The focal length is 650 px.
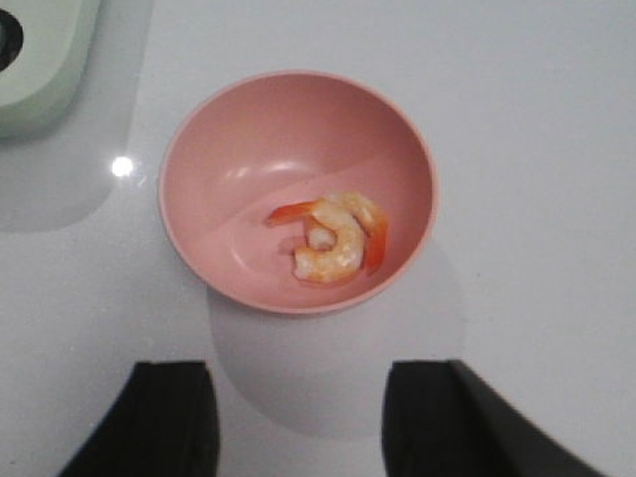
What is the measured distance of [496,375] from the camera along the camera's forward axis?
1.116 feet

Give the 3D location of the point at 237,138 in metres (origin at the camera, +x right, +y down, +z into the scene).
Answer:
(-0.044, -0.055, 0.355)

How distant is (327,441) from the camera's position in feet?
1.056

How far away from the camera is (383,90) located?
41.6 cm

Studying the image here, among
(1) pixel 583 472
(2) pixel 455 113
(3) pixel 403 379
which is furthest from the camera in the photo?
(2) pixel 455 113

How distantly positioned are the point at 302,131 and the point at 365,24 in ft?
0.385

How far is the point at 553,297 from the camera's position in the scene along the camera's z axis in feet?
1.185

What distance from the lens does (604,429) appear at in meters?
0.333

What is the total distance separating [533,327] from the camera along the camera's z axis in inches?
13.91

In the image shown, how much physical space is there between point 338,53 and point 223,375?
0.727 feet

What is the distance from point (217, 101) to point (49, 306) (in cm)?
14.1

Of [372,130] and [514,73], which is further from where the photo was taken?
[514,73]

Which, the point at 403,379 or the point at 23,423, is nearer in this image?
the point at 403,379

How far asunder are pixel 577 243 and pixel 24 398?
0.307 m

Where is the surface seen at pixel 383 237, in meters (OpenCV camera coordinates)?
(0.035, 0.000, 0.347)

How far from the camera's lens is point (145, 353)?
13.23 inches

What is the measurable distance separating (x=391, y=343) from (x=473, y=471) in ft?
0.851

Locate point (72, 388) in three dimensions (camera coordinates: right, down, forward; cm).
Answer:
(-12.4, 7.6, 32.6)

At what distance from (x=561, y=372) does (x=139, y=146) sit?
0.875 feet

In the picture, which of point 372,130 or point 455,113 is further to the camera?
point 455,113

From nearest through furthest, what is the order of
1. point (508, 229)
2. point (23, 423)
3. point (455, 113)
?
point (23, 423) → point (508, 229) → point (455, 113)

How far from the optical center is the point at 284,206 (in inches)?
14.41

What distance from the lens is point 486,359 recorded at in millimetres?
344
